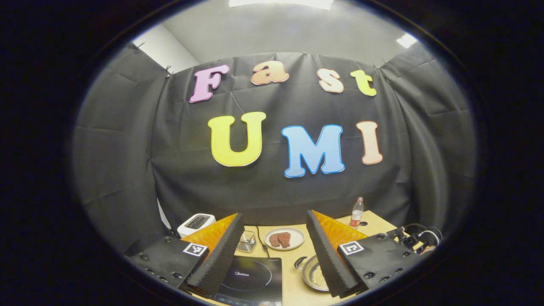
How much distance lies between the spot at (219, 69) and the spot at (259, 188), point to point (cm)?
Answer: 108.8cm
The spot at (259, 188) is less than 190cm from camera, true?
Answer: yes
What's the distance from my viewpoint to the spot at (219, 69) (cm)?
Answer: 84.2cm
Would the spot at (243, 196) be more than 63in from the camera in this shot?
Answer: no
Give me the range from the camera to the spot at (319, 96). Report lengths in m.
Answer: 0.810m
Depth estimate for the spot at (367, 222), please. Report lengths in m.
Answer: 0.609m
